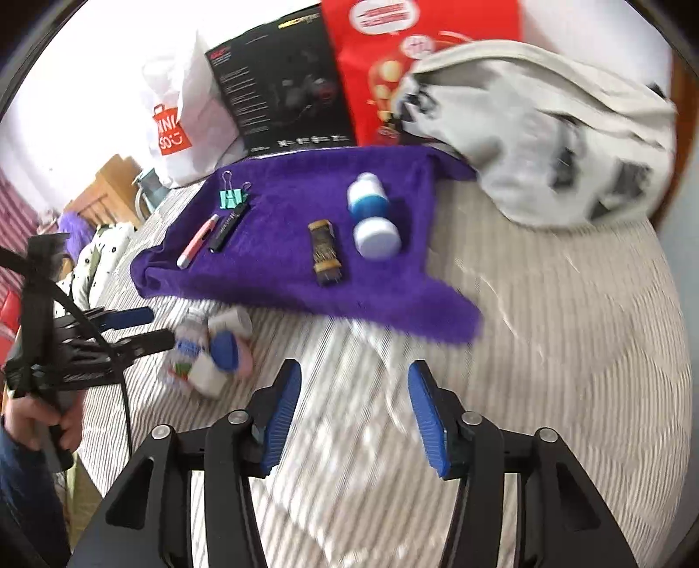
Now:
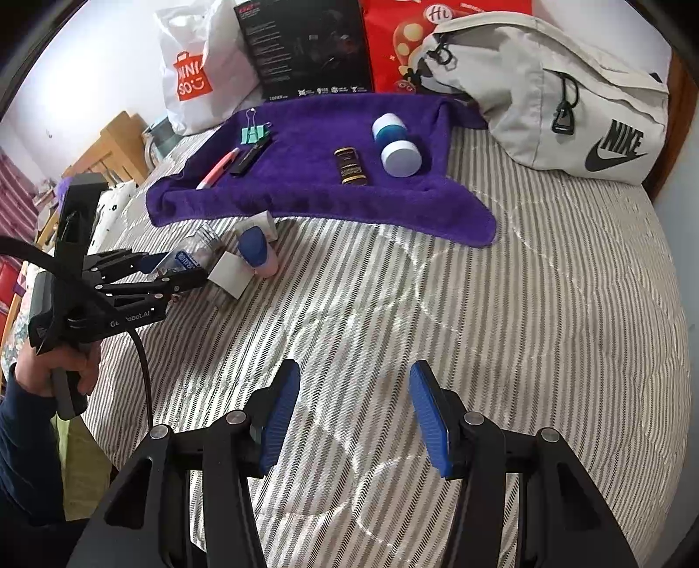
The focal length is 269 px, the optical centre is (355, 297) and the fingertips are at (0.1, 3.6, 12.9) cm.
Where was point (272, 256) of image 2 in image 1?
[245, 358]
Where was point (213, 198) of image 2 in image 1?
[191, 282]
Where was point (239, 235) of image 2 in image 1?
[213, 337]
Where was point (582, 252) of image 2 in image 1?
[578, 330]
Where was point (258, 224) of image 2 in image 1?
[230, 326]
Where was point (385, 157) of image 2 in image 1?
[360, 240]
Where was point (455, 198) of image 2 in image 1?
[434, 295]
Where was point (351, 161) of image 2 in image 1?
[325, 242]
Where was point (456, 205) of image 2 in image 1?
[435, 302]
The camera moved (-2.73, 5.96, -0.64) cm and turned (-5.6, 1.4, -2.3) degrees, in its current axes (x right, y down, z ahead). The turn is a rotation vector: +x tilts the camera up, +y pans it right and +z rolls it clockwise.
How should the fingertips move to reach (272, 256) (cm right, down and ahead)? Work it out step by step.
In image 1: (245, 358)
Lens distortion: too large to triangulate
Depth ~ 20.7 cm
Right of the camera ~ -6.6 cm
Down from the camera ~ -3.3 cm
Offset = (right, down, depth) - fingertips = (-6.6, -3.3, 20.7) - (0.1, 3.6, 12.9) = (-6.7, -6.9, 7.8) cm
Would the fingertips close on that exact spot? no
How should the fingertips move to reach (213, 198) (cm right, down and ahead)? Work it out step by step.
In image 1: (191, 282)
Lens distortion: too large to triangulate
Depth ~ 24.0 cm
Right of the camera ~ -14.8 cm
Down from the camera ~ -10.3 cm
Offset = (right, down, depth) - fingertips = (-14.8, -10.3, 24.0) - (0.1, 3.6, 12.9) = (-14.9, -13.9, 11.1) cm
Would the fingertips close on that exact spot? no
